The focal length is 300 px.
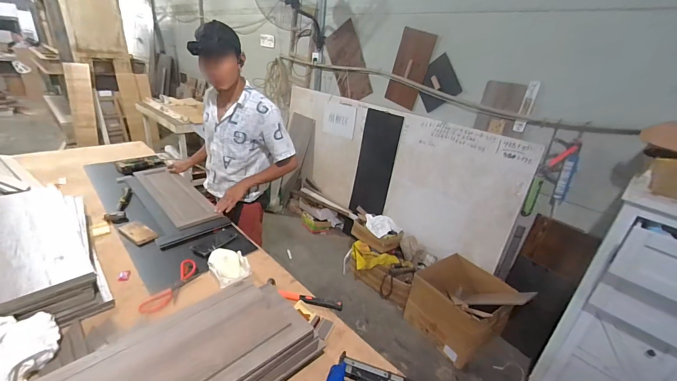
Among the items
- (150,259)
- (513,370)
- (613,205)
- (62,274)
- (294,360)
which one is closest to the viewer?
(294,360)

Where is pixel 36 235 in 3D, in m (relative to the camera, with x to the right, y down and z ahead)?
(-0.958, 0.143, 0.955)

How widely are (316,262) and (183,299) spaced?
1.595m

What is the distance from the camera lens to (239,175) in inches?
55.05

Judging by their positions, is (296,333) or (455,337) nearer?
(296,333)

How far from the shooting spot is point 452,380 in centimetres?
153.9

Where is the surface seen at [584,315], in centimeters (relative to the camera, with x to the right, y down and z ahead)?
(100.9, 51.4, 123.3)

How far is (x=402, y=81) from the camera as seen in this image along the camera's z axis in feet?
7.352

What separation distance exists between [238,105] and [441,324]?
1.588 m

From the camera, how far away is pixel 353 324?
198.1 cm

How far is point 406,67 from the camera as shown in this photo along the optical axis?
2185 millimetres

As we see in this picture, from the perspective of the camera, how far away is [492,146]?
1.803m

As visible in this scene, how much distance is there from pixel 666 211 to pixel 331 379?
3.492ft

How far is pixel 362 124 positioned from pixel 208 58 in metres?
1.594

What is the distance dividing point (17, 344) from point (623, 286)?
1724 mm

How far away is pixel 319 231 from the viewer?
292.2 centimetres

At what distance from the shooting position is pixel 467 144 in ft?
6.320

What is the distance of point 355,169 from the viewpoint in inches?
108.38

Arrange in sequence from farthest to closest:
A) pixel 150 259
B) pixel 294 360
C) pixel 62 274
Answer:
pixel 150 259 → pixel 62 274 → pixel 294 360

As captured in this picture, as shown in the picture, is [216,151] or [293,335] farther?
[216,151]

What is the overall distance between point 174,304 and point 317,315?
42.6cm

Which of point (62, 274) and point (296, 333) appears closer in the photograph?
point (296, 333)

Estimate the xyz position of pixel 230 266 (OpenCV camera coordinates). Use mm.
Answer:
(-366, 259, 1020)
